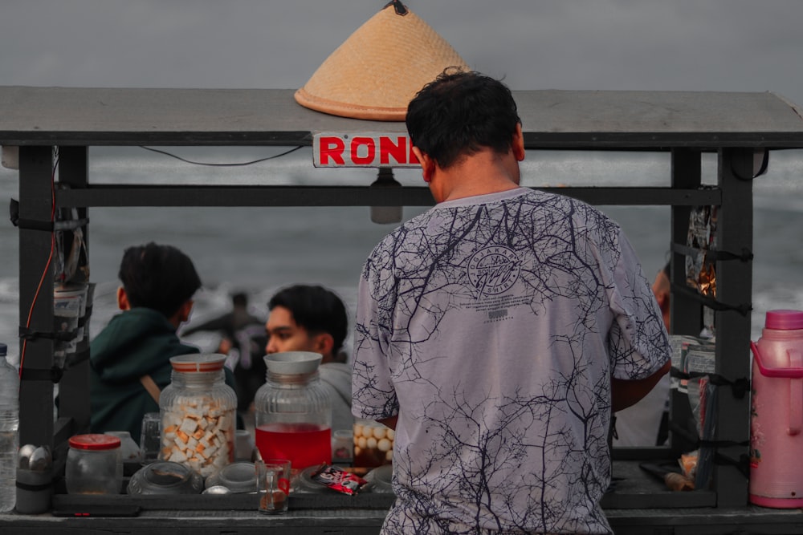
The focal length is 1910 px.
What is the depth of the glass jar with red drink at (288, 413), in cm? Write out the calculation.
Opposite edges: (291, 351), (294, 474)
Real size ≈ 36.8 cm
Apparent size = √((294 - 291)² + (474 - 351)²) = 123 px
Distance from the camera = focal length × real size / apparent size = 1910 × 36.8 / 123 = 571.4 cm
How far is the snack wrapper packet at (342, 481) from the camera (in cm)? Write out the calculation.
Opposite edges: (315, 471), (362, 488)
Real size ≈ 13.9 cm
Apparent size = √((362 - 315)² + (488 - 471)²) = 50 px
Distance from the camera = focal length × real size / apparent size = 1910 × 13.9 / 50 = 531.0 cm
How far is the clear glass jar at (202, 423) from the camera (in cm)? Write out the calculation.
Opposite edges: (202, 354), (202, 477)
Real size ≈ 35.9 cm
Apparent size = 477 - 354 = 123 px
Distance from the camera = focal length × real size / apparent size = 1910 × 35.9 / 123 = 557.5 cm
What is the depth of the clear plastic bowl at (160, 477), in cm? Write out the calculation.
Opposite edges: (129, 480), (203, 480)
Real size ≈ 20.6 cm
Apparent size = 203 - 129 = 74 px
Distance from the camera = focal length × real size / apparent size = 1910 × 20.6 / 74 = 531.7 cm
